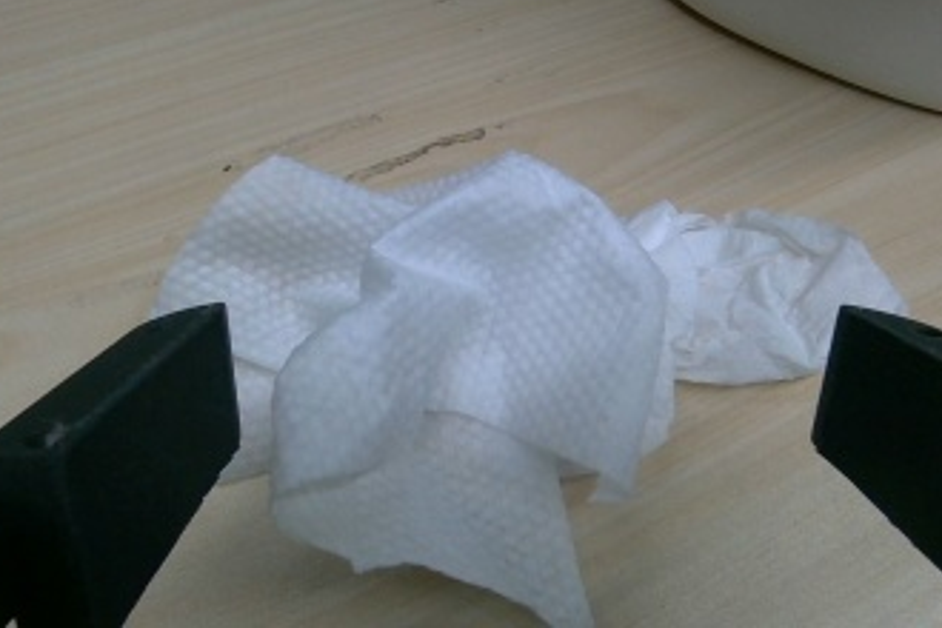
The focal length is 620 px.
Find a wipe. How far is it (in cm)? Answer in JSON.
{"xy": [472, 321], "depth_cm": 14.4}
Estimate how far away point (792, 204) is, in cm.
19.7
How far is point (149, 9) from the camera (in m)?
0.265
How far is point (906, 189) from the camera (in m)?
0.200
